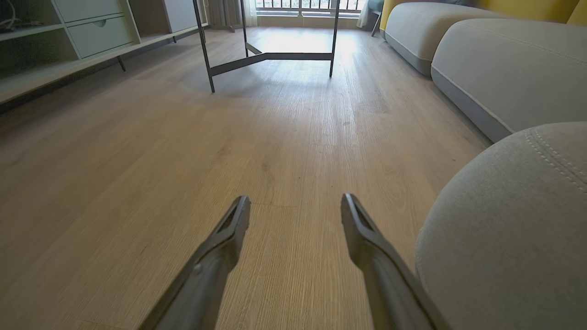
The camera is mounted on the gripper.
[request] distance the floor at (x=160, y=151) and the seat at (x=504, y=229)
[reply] Around 86.0 cm, point to point.
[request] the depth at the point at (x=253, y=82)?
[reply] 128.5 cm, roughly.
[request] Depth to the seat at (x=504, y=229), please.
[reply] It's 18.8 cm away.
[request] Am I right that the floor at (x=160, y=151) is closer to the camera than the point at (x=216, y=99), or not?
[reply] Yep
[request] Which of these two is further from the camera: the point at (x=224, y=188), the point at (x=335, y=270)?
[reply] The point at (x=224, y=188).
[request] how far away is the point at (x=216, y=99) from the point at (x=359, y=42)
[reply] ~163.3 cm
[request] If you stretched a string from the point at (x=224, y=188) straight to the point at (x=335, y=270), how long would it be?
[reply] Looks like 35.5 cm.
